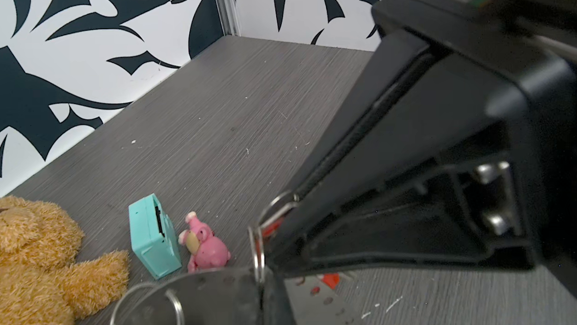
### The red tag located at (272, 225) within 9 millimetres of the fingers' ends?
No.

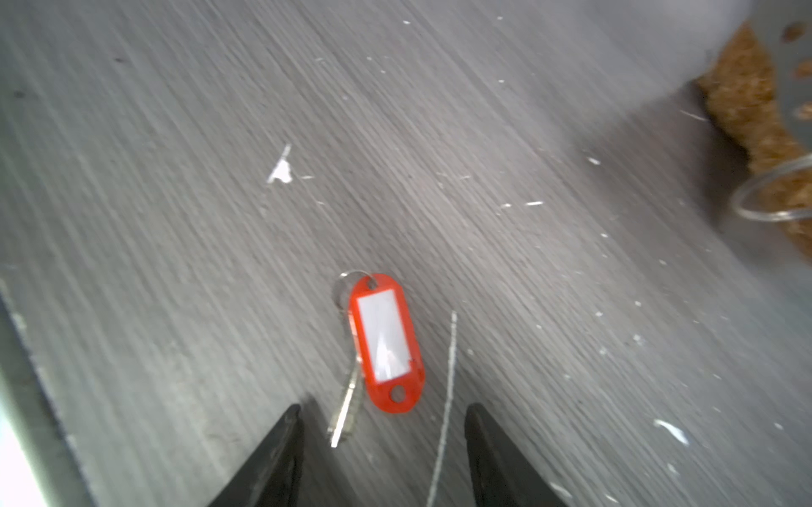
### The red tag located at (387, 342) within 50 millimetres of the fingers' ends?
Yes.

